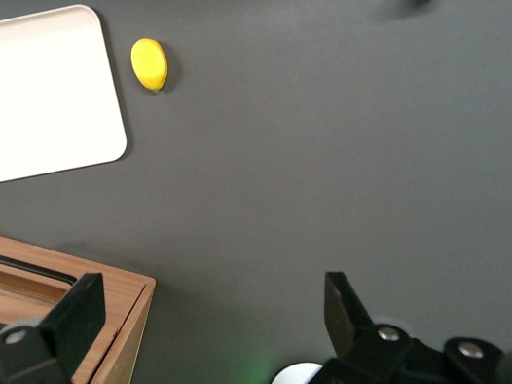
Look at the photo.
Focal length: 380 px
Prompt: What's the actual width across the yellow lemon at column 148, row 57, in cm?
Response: Something like 5.5 centimeters.

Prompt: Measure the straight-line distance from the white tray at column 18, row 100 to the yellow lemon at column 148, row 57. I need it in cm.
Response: Roughly 25.3 centimeters.

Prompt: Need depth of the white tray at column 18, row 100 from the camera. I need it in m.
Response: About 0.654 meters from the camera.

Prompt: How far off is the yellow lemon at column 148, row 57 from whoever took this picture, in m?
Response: Looks like 0.604 meters.

